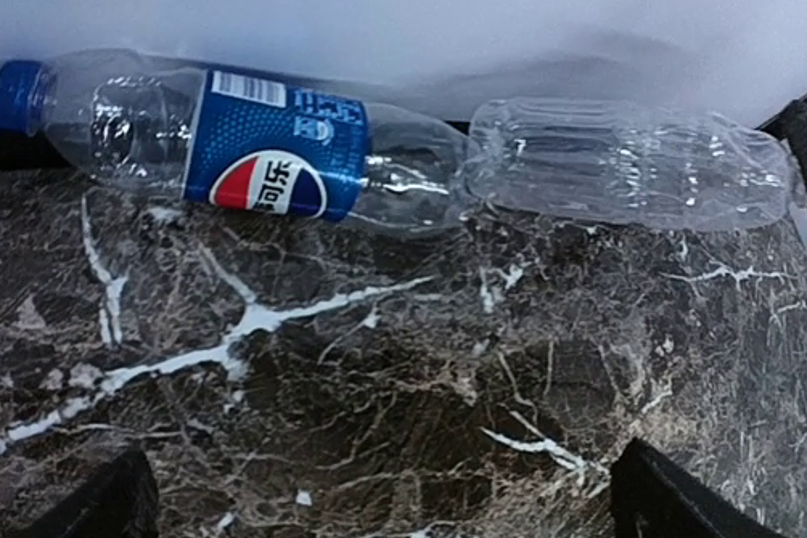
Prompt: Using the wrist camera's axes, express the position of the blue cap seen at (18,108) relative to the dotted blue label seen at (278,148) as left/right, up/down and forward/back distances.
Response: left by 11.3 centimetres, then up by 1.8 centimetres, then back by 3.0 centimetres

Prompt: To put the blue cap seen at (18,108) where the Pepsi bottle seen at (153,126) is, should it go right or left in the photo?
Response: right

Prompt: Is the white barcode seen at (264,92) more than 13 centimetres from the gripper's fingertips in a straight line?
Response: yes

